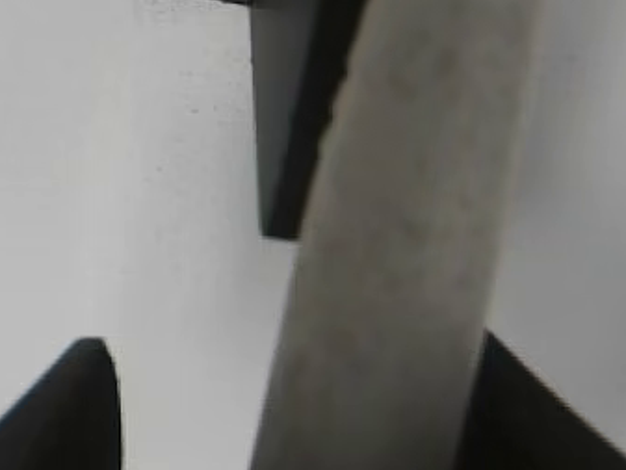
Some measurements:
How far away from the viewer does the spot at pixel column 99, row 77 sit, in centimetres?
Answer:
21.3
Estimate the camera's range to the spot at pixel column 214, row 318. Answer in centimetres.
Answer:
24.6
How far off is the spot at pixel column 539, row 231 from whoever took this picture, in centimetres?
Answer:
24.1
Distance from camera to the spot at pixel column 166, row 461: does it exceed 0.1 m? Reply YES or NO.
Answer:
YES
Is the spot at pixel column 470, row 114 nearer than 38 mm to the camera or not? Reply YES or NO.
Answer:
NO
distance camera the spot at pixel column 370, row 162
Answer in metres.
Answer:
0.075
